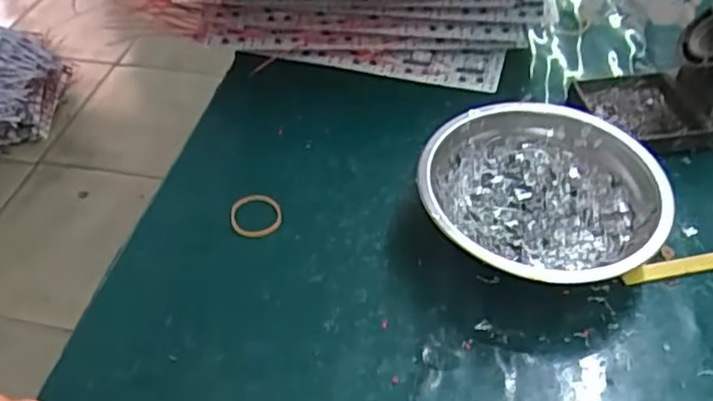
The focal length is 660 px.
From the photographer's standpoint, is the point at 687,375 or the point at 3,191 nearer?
the point at 687,375

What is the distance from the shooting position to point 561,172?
385 millimetres

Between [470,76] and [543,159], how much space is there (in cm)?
10.0

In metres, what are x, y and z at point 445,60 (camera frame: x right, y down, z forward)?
(0.064, -0.101, 0.476)

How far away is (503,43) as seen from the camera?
0.466 metres

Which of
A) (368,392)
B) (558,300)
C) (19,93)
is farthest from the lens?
(19,93)

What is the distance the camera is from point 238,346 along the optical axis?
322 mm

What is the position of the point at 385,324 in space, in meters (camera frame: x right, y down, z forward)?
(0.015, 0.062, 0.330)

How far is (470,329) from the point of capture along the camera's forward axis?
1.066 feet

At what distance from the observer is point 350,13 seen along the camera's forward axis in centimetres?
45.9

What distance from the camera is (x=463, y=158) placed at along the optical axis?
377mm

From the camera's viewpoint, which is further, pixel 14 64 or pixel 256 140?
pixel 14 64

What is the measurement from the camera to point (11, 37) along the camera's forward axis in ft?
5.599

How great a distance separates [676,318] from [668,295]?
15mm

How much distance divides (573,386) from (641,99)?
0.223 meters

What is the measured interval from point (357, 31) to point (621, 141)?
0.202 meters

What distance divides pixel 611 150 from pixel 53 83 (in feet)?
5.403

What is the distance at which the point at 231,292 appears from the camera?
34.2 cm

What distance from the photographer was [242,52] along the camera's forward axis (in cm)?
51.0

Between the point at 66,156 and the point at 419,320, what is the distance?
4.633 ft

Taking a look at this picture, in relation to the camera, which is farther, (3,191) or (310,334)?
(3,191)

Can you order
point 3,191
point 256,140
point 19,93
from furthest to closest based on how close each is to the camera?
point 19,93
point 3,191
point 256,140

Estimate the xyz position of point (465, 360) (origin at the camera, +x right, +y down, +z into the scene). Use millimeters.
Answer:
(52, 76, 314)
